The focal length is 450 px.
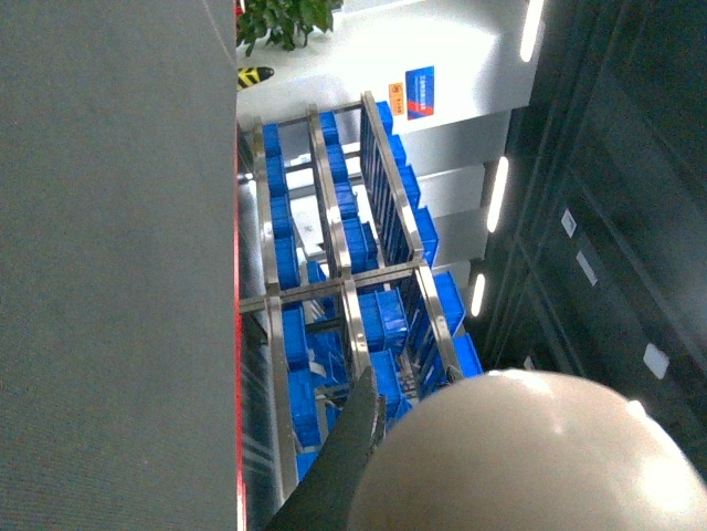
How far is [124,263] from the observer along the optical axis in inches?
16.32

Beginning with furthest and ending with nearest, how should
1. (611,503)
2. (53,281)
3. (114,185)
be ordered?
(114,185)
(53,281)
(611,503)

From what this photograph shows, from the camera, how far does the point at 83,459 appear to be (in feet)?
0.993

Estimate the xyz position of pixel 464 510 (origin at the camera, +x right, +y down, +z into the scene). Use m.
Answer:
(0.015, 0.035, 0.064)

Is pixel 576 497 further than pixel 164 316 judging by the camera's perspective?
No

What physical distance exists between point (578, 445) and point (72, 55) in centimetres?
49.6

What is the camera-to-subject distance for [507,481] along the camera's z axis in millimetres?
65

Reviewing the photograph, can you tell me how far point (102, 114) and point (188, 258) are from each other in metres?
0.205

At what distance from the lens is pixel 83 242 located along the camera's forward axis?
1.171ft

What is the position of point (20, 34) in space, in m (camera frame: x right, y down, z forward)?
(-0.259, -0.181, 0.333)

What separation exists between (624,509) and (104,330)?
38.8cm

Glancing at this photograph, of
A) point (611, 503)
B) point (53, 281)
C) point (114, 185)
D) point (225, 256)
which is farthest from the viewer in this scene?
point (225, 256)

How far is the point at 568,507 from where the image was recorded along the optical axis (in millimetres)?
61

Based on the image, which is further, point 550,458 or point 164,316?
point 164,316

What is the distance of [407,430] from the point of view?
8.1 centimetres

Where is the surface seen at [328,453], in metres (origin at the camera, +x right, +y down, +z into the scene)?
(-0.007, 0.036, 0.089)

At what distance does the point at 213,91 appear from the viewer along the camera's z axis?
888mm

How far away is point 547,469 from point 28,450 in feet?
1.003

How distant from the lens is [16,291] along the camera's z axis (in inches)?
10.85

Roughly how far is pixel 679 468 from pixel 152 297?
47.3cm

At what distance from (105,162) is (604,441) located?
1.540 feet

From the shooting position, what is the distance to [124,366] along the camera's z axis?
1.234ft

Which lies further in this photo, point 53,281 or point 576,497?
point 53,281
